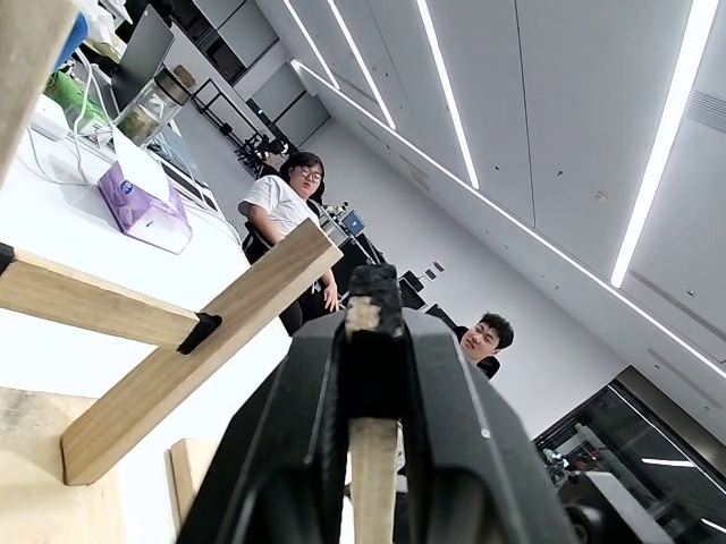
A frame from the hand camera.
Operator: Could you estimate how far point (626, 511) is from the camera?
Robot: 13.5 centimeters.
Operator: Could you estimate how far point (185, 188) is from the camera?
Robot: 80.4 centimeters.
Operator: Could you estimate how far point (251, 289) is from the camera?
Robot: 22.4 centimeters.
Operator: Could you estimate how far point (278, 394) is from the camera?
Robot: 6.4 centimeters.
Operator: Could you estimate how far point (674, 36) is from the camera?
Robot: 162.6 centimeters.
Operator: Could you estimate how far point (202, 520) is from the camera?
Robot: 4.7 centimeters.
